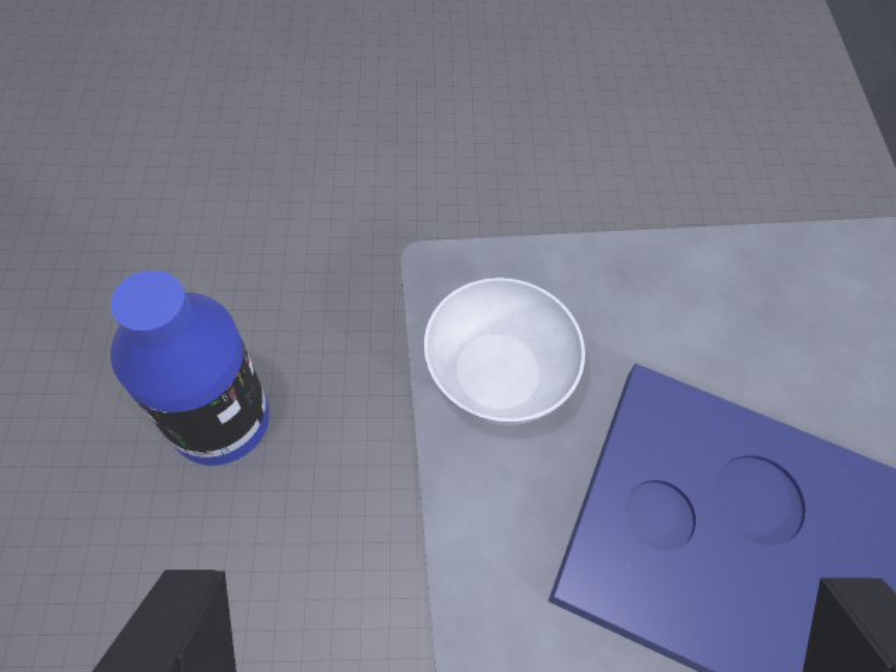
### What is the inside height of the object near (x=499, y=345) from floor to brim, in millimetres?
33 mm.

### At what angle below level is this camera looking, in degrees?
62°.

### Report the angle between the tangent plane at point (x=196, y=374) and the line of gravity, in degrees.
31°.

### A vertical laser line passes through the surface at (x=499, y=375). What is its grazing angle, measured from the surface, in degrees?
90°.

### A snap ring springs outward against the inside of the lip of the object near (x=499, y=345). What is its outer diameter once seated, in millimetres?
89 mm.

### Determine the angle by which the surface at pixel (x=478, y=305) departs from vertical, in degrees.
31°.

